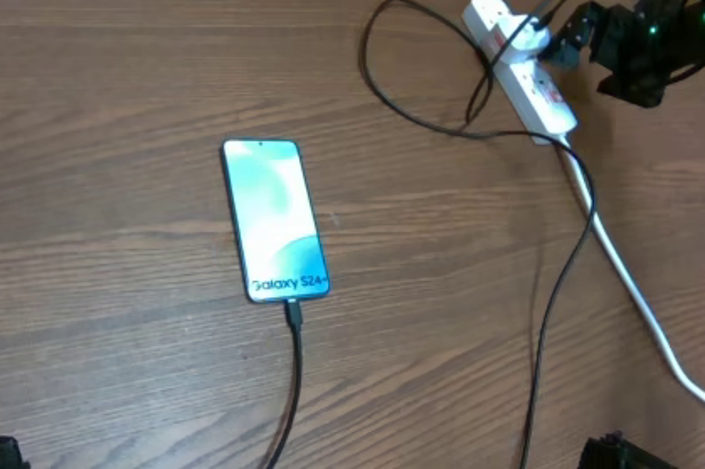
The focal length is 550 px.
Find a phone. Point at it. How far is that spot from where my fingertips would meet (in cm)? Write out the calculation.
Where the fingertips would meet: at (288, 468), depth ≈ 9.5 cm
Phone: at (283, 263), depth ≈ 47.6 cm
Forward = object depth - fingertip depth = 47.6 - 9.5 = 38.1 cm
Right of the fingertips ≈ -0.8 cm
Down from the fingertips ≈ -4.4 cm
Total distance = √(forward² + right² + down²) = √(38.1² + (-0.8)² + (-4.4)²) = 38.4 cm
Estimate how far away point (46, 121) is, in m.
0.46
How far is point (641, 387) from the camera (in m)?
0.57
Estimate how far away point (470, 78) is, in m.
0.66
